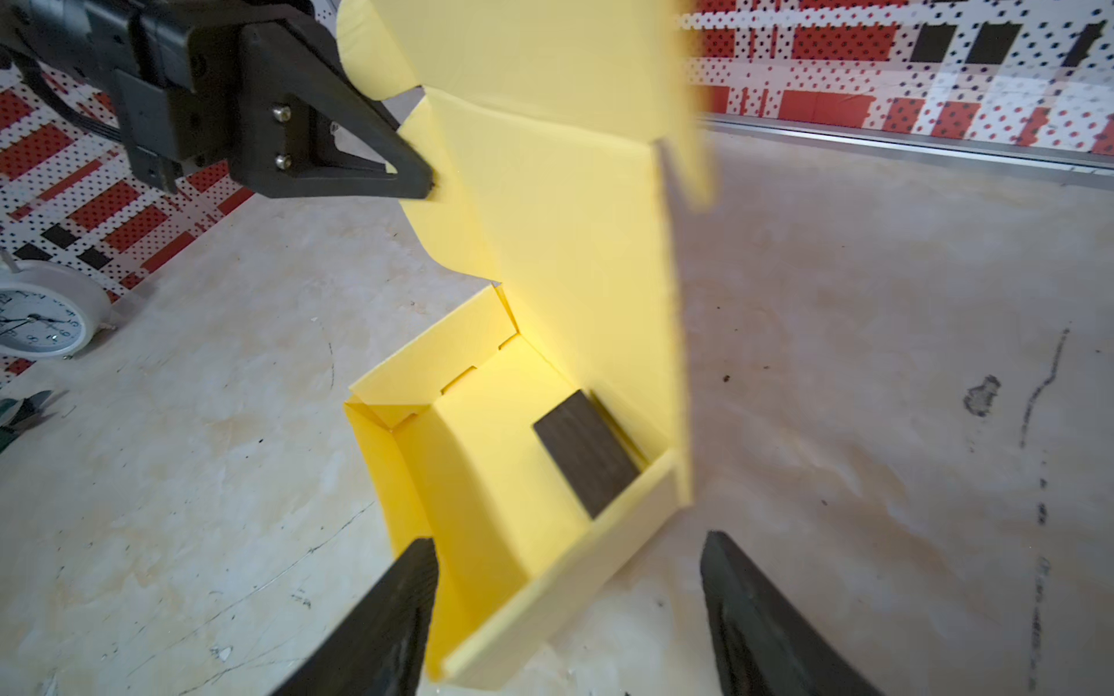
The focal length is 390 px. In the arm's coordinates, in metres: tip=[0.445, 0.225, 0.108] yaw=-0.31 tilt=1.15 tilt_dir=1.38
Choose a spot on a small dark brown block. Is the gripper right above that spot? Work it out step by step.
Small dark brown block: pixel (597, 467)
Going straight down, the gripper lands at: (616, 607)
Gap right in the picture ≈ -0.001 m
Gap up in the picture ≈ 0.049 m
Picture right, in the arm's axes = (cos(yaw), sin(yaw)) = (cos(-0.31), sin(-0.31)) = (0.952, -0.305)
Picture up, in the arm's axes = (-sin(yaw), cos(yaw)) = (0.305, 0.952)
Move = gap right · picture right + gap up · picture up = -0.001 · (0.952, -0.305) + 0.049 · (0.305, 0.952) = (0.014, 0.047) m
Target = tip + move = (0.445, 0.225) + (0.014, 0.047) = (0.459, 0.272) m
Length of the move = √(0.014² + 0.047²) = 0.049 m
Lined up (within 0.02 m)? 0.049 ≥ 0.02, so no
